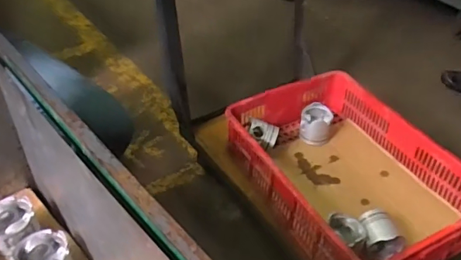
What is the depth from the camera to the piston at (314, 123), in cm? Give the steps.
Edge pixels: (316, 101), (316, 145)
Physical size across the view: about 13.0 cm
Size in the image = 145 - 101 = 44 px
Focal length: about 470 px
Depth = focal length * physical size / size in the image = 470 * 13.0 / 44 = 138.9 cm
